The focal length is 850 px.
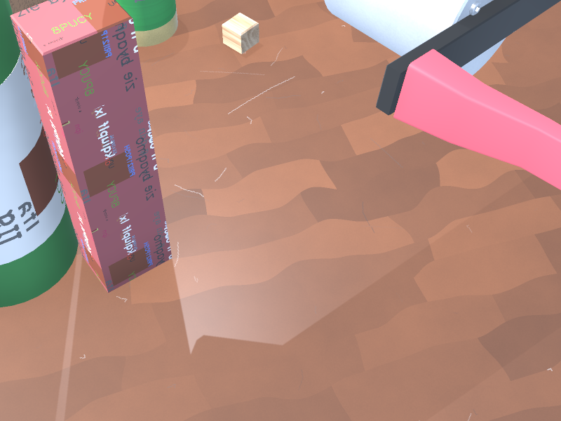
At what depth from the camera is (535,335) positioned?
0.495 m

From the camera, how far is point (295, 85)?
629 mm

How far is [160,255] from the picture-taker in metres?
0.519

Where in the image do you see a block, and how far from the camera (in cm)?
(240, 33), 63.7 cm

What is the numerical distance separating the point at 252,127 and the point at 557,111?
22.0 cm

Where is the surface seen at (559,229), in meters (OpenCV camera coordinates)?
(0.178, 0.012, 0.544)

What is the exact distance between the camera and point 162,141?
1.947ft

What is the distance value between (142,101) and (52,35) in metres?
0.061

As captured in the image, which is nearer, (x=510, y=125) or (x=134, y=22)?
(x=510, y=125)

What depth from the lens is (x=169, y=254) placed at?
1.719 feet

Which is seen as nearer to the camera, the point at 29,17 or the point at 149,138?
the point at 29,17

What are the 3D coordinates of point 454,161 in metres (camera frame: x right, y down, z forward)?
(0.118, -0.033, 0.581)

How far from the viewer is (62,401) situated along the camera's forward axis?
46.8cm

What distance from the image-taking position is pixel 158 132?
599 millimetres

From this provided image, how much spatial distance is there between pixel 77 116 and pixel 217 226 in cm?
16.0

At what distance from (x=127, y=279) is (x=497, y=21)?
0.979 ft

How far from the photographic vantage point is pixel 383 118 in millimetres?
608

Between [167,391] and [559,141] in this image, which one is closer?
[559,141]
